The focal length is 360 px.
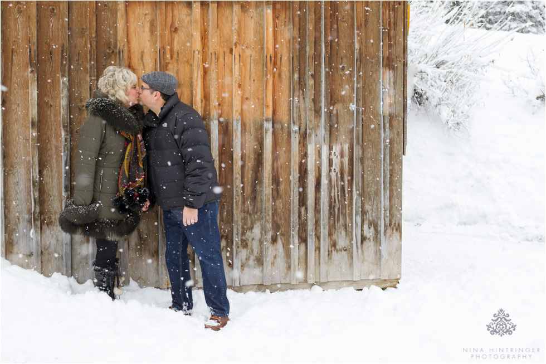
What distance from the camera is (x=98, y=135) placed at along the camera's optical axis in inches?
108

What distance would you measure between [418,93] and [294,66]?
9485 mm

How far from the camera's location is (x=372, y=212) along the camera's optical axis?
146 inches

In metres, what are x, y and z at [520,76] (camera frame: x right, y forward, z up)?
(8.16, 11.84, 3.47)

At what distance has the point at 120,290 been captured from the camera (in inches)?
121

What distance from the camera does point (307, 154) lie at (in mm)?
3592

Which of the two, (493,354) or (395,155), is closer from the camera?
(493,354)

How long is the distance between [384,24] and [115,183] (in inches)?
117

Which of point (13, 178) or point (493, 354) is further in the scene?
point (13, 178)

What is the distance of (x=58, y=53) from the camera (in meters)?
3.33

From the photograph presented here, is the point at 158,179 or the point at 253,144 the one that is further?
the point at 253,144

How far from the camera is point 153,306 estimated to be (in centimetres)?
306

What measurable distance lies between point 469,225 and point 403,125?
4.94 m

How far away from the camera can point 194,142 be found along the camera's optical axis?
8.87 feet

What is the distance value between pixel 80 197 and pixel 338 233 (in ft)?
7.80

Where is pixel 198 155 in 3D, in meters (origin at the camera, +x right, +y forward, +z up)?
(-0.56, 2.68, 0.20)

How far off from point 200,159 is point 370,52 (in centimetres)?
213

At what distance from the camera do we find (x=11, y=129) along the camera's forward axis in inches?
131

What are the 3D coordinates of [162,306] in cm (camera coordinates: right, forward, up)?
(-100, 325, -112)

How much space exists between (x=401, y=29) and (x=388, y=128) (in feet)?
3.34

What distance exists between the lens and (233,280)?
3.57 m
